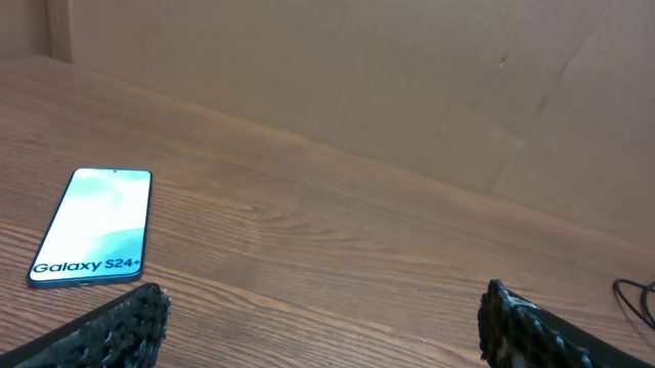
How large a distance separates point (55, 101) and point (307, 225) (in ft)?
1.348

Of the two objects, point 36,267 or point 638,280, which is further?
point 638,280

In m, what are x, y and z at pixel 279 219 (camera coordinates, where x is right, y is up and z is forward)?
(-0.058, -0.041, 0.397)

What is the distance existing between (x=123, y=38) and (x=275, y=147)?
1.099 ft

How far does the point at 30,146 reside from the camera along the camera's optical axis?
0.378 metres

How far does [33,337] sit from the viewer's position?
0.717ft

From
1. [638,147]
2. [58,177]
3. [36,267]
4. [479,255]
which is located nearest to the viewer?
[36,267]

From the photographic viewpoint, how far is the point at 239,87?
0.595 metres

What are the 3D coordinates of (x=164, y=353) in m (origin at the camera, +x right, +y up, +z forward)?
(-0.116, -0.120, 0.234)

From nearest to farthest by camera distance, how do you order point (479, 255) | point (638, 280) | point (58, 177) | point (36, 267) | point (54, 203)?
point (36, 267)
point (54, 203)
point (58, 177)
point (479, 255)
point (638, 280)

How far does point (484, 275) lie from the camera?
1.374 feet

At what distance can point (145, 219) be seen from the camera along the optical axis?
0.322 metres

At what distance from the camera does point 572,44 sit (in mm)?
519

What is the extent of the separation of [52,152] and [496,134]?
0.659 meters

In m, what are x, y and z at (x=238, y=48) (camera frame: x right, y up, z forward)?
(-0.152, 0.232, 0.565)

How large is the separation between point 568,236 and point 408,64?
0.417 metres

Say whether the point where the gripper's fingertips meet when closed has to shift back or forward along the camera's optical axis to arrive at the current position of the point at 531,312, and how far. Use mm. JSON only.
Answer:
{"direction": "back", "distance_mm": 20}

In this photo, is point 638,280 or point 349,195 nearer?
point 349,195

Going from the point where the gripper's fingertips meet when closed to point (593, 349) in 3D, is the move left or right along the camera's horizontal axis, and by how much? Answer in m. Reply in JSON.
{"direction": "right", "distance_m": 0.049}

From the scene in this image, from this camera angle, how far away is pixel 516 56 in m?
0.534

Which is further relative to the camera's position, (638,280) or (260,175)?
(638,280)

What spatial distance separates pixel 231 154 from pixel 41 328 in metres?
0.308

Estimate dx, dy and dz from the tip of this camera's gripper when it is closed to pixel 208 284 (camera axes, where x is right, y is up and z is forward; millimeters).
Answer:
(-105, -55, 197)

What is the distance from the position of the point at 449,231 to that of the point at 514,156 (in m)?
0.240

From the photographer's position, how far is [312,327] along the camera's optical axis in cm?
28.6

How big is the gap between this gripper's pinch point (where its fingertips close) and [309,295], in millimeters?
231

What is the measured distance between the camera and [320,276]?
0.338m
